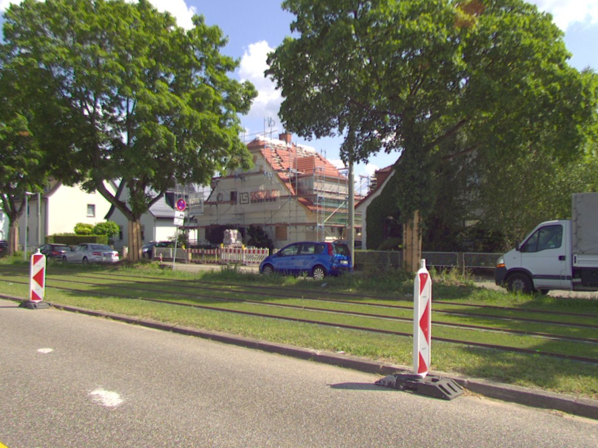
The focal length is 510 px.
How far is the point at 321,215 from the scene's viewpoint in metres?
35.9

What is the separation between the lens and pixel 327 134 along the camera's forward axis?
1931 cm

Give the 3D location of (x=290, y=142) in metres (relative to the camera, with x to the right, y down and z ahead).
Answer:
(-0.64, -5.76, 37.14)

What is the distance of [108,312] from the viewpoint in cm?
1030

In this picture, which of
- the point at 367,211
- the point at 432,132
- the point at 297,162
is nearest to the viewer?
the point at 432,132

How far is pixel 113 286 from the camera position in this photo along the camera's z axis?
1757 centimetres

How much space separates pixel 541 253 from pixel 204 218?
3434cm

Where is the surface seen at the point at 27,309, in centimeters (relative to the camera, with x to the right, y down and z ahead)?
(-595, 182, 1105)

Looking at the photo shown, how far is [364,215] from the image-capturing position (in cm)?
3402

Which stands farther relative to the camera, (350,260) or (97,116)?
(97,116)

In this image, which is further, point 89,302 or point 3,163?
point 3,163

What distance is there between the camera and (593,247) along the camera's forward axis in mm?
13013

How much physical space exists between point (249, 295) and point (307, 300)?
2085mm

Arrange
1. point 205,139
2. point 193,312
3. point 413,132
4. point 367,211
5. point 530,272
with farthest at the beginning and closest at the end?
point 367,211 → point 205,139 → point 413,132 → point 530,272 → point 193,312

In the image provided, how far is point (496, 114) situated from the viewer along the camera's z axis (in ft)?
53.3

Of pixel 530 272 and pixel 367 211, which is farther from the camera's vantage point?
pixel 367 211

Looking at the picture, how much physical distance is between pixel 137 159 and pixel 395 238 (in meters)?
15.2

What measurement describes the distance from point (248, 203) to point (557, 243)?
28635 mm

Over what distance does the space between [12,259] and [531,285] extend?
1425 inches

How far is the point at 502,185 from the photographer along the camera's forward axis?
21.1 metres

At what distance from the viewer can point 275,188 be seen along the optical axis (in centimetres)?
3790

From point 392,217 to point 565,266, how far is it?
57.6 ft

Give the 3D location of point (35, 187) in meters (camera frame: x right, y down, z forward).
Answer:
(-18.87, -2.54, 36.10)
